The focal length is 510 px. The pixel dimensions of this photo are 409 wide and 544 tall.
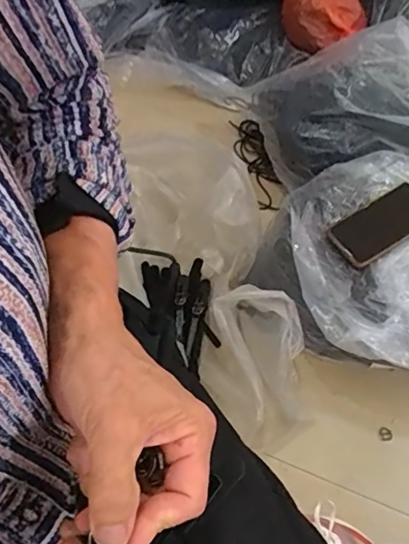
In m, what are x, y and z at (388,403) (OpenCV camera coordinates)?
(0.300, 0.214, 0.808)

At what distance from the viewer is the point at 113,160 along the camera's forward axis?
320mm

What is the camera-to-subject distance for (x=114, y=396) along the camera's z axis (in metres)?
0.223

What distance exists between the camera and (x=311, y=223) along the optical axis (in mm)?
778

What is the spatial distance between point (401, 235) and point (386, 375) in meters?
0.243

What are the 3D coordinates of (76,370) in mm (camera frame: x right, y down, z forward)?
(-60, 47, 238)

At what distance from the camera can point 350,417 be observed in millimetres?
802

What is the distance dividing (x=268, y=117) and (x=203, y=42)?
0.278 m

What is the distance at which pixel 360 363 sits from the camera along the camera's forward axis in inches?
33.21

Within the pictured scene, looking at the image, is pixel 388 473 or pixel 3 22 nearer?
pixel 3 22

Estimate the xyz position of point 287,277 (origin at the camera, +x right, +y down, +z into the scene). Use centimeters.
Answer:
(12.4, 1.0, 77.0)

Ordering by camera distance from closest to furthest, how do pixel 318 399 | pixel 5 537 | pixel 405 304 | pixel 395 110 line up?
pixel 5 537
pixel 405 304
pixel 318 399
pixel 395 110

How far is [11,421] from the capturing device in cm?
23.6

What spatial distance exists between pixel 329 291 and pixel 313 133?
309 millimetres

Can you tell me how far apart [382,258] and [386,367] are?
8.10 inches

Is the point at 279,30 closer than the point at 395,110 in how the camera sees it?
No

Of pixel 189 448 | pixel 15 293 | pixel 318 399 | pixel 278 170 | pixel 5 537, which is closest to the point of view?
pixel 15 293

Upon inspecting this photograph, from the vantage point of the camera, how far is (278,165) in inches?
40.17

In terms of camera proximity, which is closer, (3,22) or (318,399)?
(3,22)

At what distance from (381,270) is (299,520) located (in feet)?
1.515

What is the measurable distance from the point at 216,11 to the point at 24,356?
3.551 feet

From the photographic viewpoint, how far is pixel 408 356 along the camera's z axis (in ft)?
2.254

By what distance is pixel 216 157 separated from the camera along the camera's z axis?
35.23 inches
